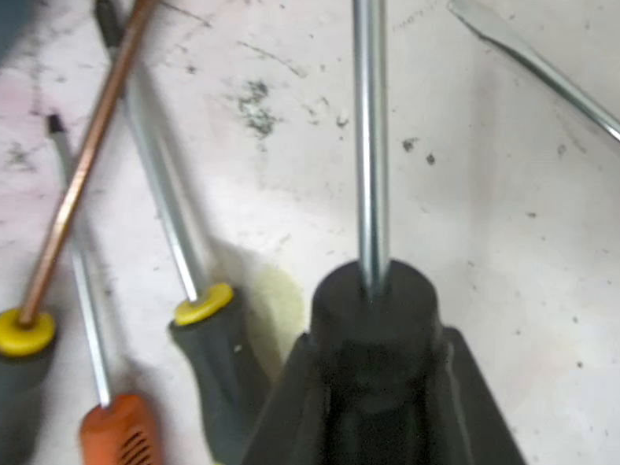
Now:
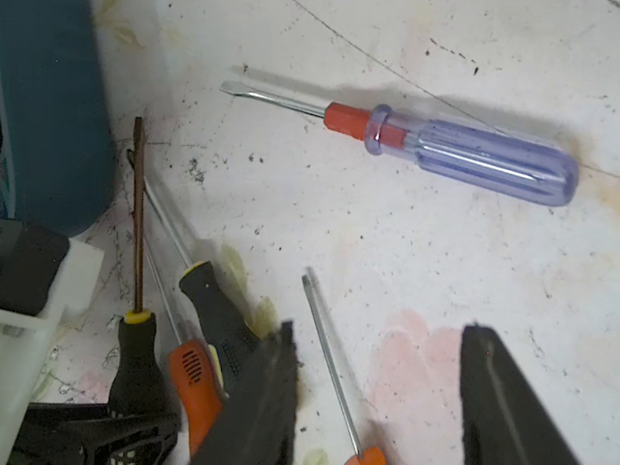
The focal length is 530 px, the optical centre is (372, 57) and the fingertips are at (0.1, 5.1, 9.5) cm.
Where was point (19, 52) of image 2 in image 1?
out of view
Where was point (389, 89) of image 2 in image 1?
out of view
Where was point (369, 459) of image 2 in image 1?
out of view
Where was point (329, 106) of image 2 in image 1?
out of view
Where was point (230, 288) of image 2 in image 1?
[264, 349]
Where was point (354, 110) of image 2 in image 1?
out of view
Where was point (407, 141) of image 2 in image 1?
out of view
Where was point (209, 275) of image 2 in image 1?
[239, 325]
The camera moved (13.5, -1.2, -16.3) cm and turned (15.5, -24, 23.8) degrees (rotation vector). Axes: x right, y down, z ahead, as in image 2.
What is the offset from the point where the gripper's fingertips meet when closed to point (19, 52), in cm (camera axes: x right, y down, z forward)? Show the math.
In image 1: out of view, so can't triangulate
Depth by eye: about 26.6 cm
Right of the camera = (x - centre x) * depth / focal length = (19 - 372) * 26.6 / 530 = -17.7 cm
Down from the camera = (y - centre y) * depth / focal length = (52 - 57) * 26.6 / 530 = -0.3 cm
Offset = (right, down, depth) - fingertips = (-17.7, -0.3, 26.6) - (0.1, 5.1, 9.5) = (-17.8, -5.4, 17.1) cm
Between the fingers? no
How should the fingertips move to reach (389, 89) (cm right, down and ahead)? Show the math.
In image 1: out of view, so can't triangulate
Depth by eye: about 23.4 cm
Right of the camera = (x - centre x) * depth / focal length = (389 - 372) * 23.4 / 530 = 0.8 cm
Down from the camera = (y - centre y) * depth / focal length = (89 - 57) * 23.4 / 530 = 1.4 cm
Offset = (right, down, depth) - fingertips = (0.8, 1.4, 23.4) - (0.1, 5.1, 9.5) = (0.7, -3.7, 13.9) cm
Between the fingers? no
